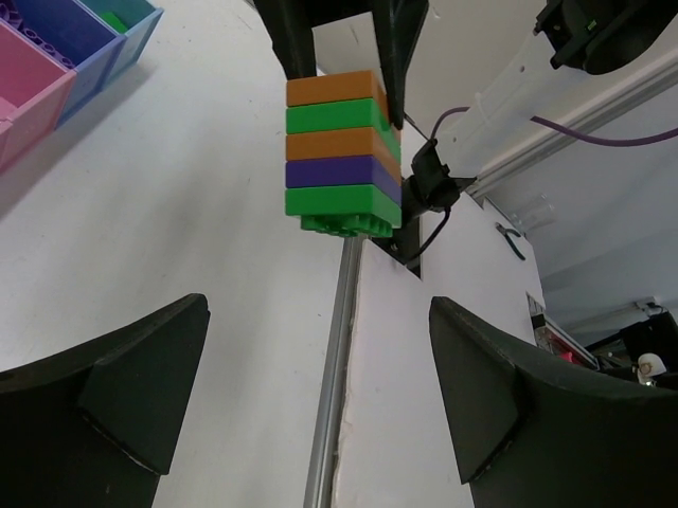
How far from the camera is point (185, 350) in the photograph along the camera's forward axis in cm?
13.0

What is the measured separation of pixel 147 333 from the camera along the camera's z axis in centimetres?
10.5

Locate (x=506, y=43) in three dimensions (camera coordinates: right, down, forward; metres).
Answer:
(0.324, -0.395, 0.759)

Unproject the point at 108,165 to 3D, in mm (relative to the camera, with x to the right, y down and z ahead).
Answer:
(-209, -87, 389)

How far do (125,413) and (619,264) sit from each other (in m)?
2.435

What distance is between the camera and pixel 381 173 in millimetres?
146

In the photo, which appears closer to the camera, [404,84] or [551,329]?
[404,84]

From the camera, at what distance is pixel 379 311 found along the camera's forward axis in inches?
22.06

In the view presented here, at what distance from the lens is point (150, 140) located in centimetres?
43.3

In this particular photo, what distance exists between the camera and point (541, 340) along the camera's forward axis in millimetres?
887

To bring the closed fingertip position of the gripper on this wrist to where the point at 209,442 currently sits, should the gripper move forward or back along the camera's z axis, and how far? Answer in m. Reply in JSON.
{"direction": "forward", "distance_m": 0.194}

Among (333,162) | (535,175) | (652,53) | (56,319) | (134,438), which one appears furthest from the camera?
(535,175)

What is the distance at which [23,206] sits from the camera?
32.4cm

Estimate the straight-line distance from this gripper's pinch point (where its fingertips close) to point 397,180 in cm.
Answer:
6.3

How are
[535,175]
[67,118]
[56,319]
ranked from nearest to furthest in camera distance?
[56,319], [67,118], [535,175]

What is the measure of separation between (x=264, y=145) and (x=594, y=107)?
2.155 ft

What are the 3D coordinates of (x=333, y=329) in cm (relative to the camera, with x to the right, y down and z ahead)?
(0.3, 8.5, 49.5)

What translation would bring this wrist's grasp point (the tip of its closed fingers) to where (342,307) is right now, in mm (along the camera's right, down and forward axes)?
(20, 45, 374)

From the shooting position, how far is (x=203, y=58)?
54.5 cm

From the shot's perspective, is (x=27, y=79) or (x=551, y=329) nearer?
(x=27, y=79)

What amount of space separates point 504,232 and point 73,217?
3.063ft

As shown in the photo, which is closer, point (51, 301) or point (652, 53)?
point (51, 301)

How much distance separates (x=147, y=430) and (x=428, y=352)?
0.533 meters

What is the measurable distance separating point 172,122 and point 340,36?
46.6cm

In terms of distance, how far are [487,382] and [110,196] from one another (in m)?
0.378

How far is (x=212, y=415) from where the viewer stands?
35.5 cm

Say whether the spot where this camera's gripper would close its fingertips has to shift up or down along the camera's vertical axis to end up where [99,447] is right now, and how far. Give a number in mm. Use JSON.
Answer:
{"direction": "down", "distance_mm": 21}
